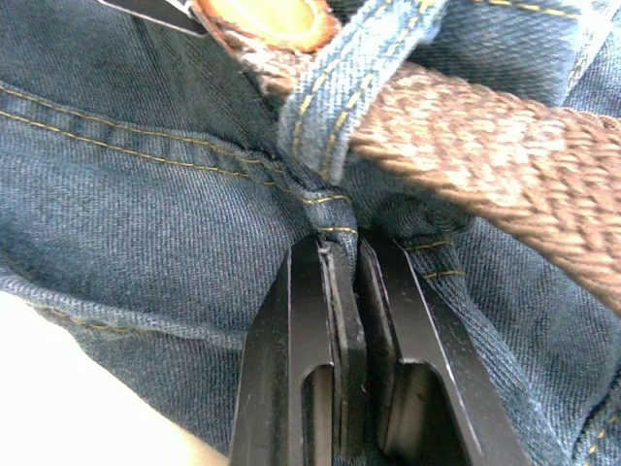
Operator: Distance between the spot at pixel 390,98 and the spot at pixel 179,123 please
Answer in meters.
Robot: 0.063 m
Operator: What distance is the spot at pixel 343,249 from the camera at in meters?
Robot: 0.078 m
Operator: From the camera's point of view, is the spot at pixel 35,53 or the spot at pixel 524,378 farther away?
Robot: the spot at pixel 35,53
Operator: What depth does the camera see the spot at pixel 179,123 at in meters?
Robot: 0.102 m
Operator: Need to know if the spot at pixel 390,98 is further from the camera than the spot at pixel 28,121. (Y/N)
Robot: N
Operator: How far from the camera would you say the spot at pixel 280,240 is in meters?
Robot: 0.094 m
